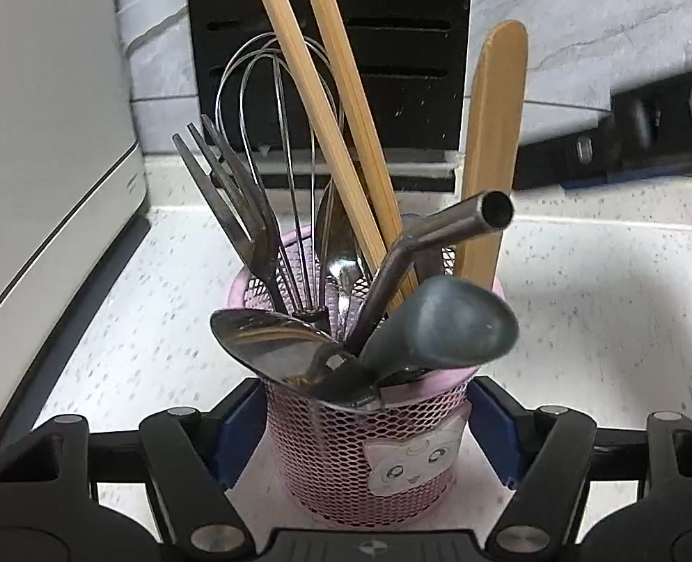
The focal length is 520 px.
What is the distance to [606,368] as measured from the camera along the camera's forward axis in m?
0.251

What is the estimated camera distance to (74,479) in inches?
2.79

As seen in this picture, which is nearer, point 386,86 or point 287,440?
point 287,440

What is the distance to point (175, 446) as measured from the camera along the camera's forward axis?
86 millimetres

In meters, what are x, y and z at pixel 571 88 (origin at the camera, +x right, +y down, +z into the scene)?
(0.153, -0.131, 0.312)

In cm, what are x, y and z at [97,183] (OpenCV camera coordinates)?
(-15.9, -6.0, 29.8)

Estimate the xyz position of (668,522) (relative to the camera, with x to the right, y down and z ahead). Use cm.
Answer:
(4.4, 3.4, 5.5)

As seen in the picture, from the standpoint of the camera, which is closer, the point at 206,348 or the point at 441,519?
the point at 441,519

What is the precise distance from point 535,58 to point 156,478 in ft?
1.078

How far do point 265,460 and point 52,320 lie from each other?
146mm

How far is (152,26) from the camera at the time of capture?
30.4 cm

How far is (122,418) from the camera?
0.774 feet

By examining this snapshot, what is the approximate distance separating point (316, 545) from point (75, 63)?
0.294m

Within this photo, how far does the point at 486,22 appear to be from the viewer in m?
0.293

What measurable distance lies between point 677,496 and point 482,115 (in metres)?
0.105

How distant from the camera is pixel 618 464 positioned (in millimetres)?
87

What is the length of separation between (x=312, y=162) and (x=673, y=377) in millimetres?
252

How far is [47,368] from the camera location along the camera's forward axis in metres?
0.252

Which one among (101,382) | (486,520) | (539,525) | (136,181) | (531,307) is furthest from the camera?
(136,181)

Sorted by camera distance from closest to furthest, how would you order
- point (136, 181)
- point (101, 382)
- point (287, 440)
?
point (287, 440)
point (101, 382)
point (136, 181)

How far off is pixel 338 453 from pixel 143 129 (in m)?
0.314

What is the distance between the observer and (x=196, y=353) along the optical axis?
0.271m

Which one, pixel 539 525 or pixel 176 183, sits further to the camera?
pixel 176 183
